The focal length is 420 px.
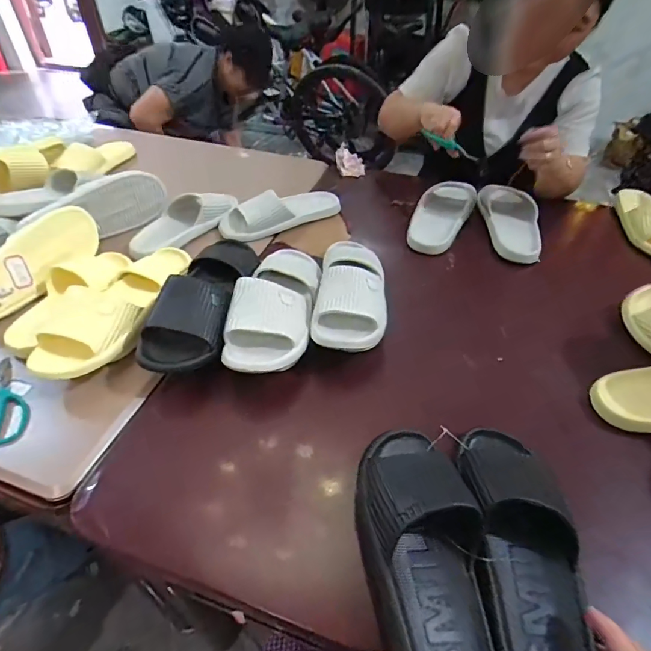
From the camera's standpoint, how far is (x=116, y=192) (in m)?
0.831

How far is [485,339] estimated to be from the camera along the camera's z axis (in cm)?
63.9

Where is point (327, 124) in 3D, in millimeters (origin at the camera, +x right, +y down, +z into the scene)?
(10, -1283, 2672)

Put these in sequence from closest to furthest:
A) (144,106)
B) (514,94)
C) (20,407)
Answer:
(20,407) → (514,94) → (144,106)

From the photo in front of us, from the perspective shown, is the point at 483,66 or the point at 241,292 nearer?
the point at 241,292

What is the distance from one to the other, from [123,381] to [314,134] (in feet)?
8.225

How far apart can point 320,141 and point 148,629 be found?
8.566 feet

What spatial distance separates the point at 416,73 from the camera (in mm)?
1047

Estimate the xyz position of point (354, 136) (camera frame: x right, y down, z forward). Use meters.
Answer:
(0.183, -1.206, 2.678)

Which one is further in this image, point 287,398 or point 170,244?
point 170,244

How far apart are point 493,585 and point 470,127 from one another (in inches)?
40.97

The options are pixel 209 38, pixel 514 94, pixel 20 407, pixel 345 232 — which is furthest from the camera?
pixel 209 38

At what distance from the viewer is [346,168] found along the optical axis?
3.496ft

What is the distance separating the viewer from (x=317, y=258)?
79.9cm

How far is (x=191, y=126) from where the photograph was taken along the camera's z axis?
1741 millimetres

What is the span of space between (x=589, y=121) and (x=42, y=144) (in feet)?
4.220

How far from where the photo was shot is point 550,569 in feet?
1.317

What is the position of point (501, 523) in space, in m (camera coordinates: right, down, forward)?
(0.179, 0.202, 0.426)

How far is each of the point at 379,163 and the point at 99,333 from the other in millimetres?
2224

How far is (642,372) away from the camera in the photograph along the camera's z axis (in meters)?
0.562

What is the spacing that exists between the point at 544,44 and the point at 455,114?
279mm

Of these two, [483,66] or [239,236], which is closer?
[239,236]

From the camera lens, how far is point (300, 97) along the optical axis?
2625 millimetres
